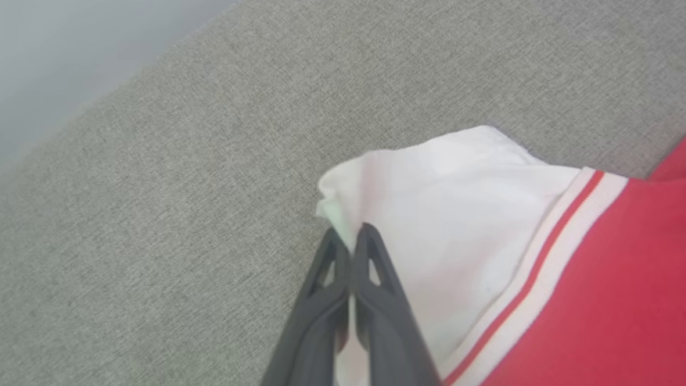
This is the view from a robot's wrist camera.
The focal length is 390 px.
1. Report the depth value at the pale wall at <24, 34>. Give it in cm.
Roughly 33.5cm.
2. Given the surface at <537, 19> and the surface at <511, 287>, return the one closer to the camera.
The surface at <511, 287>.
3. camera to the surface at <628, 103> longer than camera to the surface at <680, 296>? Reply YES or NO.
YES.
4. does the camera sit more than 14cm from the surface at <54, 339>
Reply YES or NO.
YES.
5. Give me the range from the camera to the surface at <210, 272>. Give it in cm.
Roughly 18.3cm.
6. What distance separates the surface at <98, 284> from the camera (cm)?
Roughly 19.0cm.
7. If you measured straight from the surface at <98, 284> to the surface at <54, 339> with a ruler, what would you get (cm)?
Roughly 3.3cm.
